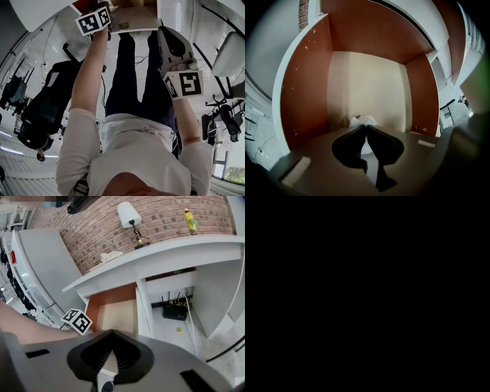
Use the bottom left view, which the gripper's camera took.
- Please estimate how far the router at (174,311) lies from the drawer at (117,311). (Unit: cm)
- ~70.7 centimeters
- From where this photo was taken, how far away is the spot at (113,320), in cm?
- ~36.3 centimeters
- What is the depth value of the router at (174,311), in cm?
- ~71.8 centimeters
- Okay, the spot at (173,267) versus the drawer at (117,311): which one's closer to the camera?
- The spot at (173,267)
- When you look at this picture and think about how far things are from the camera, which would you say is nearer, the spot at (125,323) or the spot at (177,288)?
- The spot at (125,323)
